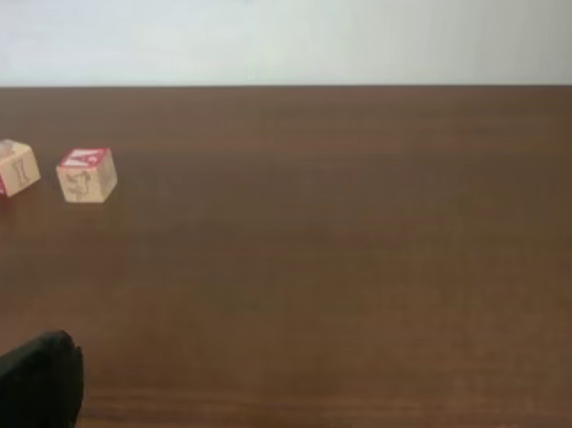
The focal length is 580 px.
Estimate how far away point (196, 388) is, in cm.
29.2
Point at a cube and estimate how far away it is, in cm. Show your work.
Pixel: (87, 174)
Endpoints: (87, 148), (87, 201)
Size in the image = 201 - 148 = 53 px
True size ≈ 4.0 cm
Distance = focal length * true size / size in the image = 580 * 4.0 / 53 = 43.8 cm
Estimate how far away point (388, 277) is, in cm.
36.5
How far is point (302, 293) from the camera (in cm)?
35.2
